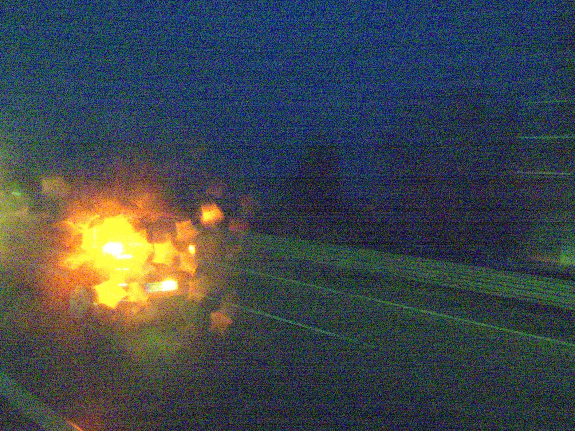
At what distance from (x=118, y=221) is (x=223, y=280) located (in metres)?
1.39

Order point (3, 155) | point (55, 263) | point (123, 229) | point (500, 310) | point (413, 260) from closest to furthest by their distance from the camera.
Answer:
point (123, 229) < point (55, 263) < point (500, 310) < point (413, 260) < point (3, 155)

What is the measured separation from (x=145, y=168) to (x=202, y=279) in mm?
31532

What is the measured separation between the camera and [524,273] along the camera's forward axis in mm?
11302

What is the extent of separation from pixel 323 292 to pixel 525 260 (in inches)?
288

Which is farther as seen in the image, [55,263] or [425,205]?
[425,205]

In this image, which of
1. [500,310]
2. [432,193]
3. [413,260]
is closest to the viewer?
[500,310]

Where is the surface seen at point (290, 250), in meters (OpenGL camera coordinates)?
(0.11, -1.34, -14.12)

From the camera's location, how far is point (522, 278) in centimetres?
1013

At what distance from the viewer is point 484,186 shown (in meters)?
26.5

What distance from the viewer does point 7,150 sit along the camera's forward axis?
21.4m

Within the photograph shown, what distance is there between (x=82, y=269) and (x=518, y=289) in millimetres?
10842

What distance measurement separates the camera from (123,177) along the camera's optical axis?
33240mm

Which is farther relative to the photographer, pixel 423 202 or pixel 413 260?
pixel 423 202

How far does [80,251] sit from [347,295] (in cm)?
670

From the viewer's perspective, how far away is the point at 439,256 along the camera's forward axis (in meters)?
11.4

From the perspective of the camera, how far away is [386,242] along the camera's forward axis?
1238 centimetres

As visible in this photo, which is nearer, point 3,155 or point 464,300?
point 464,300

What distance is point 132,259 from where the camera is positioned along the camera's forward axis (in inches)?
153

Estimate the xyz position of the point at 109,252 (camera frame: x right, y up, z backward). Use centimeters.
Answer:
(-204, -41, -408)

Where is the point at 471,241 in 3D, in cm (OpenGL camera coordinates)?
(1377, -184, -2690)

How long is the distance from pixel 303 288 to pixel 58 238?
611cm

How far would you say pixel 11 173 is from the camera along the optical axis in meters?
22.9
